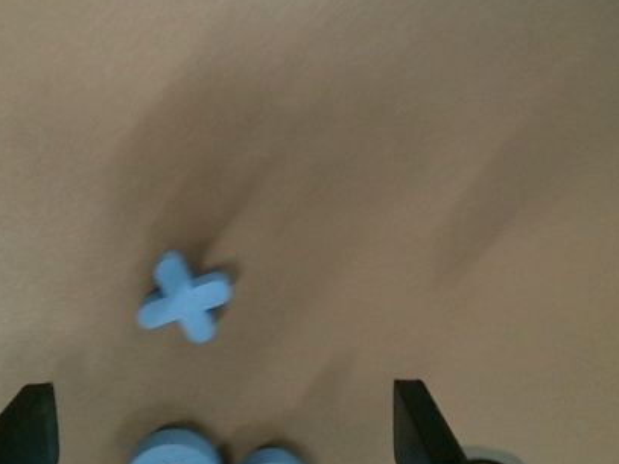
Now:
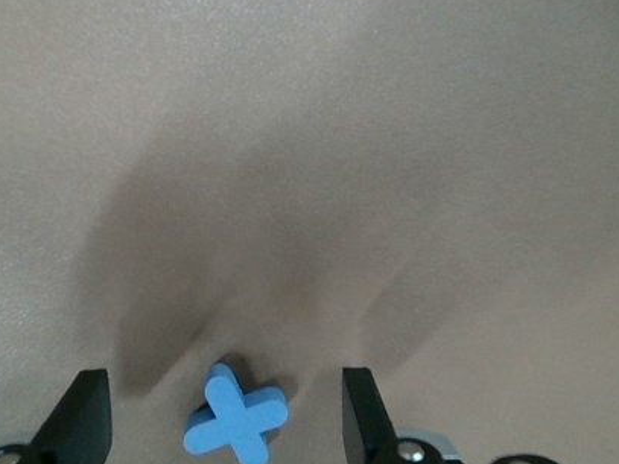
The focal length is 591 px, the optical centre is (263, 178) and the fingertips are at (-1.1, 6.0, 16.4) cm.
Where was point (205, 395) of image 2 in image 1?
[155, 276]
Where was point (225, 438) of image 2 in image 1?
[174, 315]
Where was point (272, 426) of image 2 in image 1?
[216, 304]
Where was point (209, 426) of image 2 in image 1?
[159, 304]
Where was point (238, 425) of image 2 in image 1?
[185, 303]
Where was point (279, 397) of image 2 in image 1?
[222, 279]
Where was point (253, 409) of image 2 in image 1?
[198, 289]
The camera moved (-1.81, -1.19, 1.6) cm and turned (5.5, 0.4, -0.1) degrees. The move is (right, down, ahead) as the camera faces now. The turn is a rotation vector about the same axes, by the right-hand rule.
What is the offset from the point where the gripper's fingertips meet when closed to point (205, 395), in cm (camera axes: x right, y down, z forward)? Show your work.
In image 1: (155, 276)
Lens distortion: small
With the camera's turn undone = (155, 276) rotated by (-5.5, -0.4, 0.1) degrees = (148, 335)
Shift in y = 335 − 395 = -60 px
Pixels from centre = 335 − 178 = 157 px
Depth = (focal length × move down − pixels from centre × move ahead) ÷ shift = (591 × (-1.19) − 157 × 1.6) ÷ (-60) = (-703.29 − 251.2) ÷ (-60) = -954.49 ÷ (-60) = 15.9 cm
Right of the camera = (x − centre x) × depth ÷ focal length = (205 − 263) × 15.9 ÷ 591 = -1.6 cm
Down from the camera = (y − centre y) × depth ÷ focal length = (395 − 178) × 15.9 ÷ 591 = 5.8 cm
Offset = (right, down, depth) − fingertips = (-1.6, 5.8, 15.9) − (-1.1, 6.0, 16.4) = (-0.5, -0.2, -0.5) cm
Is that point where the fingertips would close? yes
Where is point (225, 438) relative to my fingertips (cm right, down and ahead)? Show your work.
In image 1: (174, 315)
Lens distortion: small
With the camera's turn undone = (174, 315) rotated by (-5.5, -0.4, 0.1) degrees = (167, 376)
Shift in y = 376 − 438 = -62 px
Pixels from centre = 376 − 178 = 198 px
Depth = (focal length × move down − pixels from centre × move ahead) ÷ shift = (591 × (-1.19) − 198 × 1.6) ÷ (-62) = (-703.29 − 316.8) ÷ (-62) = -1020.09 ÷ (-62) = 16.5 cm
Right of the camera = (x − centre x) × depth ÷ focal length = (225 − 263) × 16.5 ÷ 591 = -1.1 cm
Down from the camera = (y − centre y) × depth ÷ focal length = (438 − 178) × 16.5 ÷ 591 = 7.3 cm
Offset = (right, down, depth) − fingertips = (-1.1, 7.3, 16.5) − (-1.1, 6.0, 16.4) = (0.0, 1.3, 0.1) cm
Is that point where the fingertips would close? maybe
